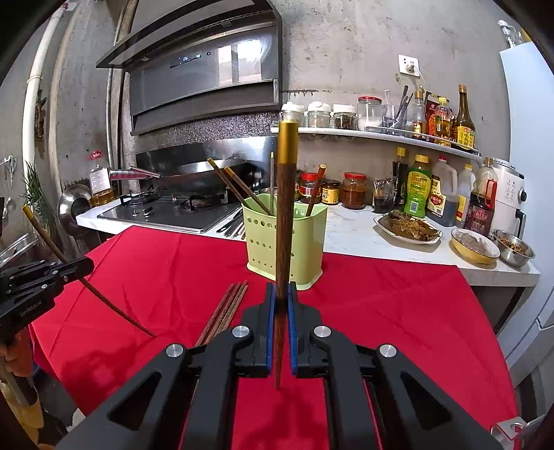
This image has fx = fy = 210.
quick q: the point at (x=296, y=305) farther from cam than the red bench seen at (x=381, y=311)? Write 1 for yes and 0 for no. 0
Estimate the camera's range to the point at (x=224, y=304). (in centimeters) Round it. Around 33 cm.
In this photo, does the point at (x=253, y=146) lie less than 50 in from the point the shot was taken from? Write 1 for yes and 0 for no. 1
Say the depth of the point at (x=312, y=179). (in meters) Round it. It's about 0.78 m away.
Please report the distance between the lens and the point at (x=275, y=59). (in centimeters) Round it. Its depth is about 60 cm.
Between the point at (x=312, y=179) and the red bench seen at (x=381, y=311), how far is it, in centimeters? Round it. My estimate is 58 cm.
